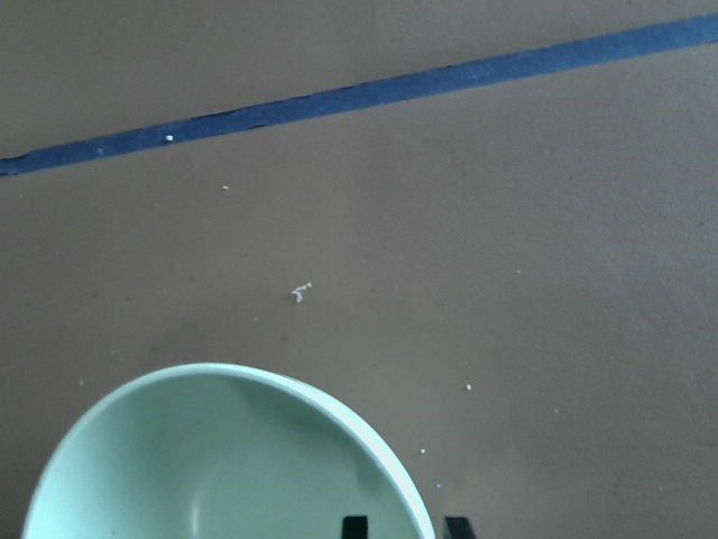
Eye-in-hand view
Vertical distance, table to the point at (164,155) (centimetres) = 0
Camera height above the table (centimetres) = 20
